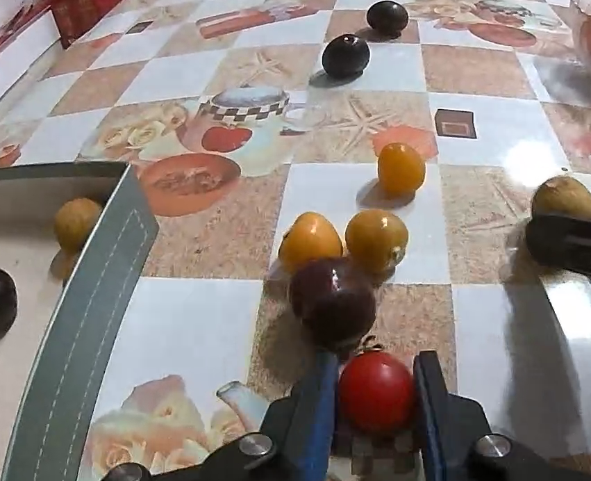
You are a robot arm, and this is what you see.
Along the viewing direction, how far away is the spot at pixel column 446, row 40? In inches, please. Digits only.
10.2

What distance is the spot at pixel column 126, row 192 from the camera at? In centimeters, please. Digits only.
15.0

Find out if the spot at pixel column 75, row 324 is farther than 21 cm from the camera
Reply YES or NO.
NO.

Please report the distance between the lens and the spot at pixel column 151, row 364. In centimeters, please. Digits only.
14.0

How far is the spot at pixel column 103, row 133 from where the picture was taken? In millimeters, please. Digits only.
237

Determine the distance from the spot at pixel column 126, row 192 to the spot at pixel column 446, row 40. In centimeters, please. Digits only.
23.0

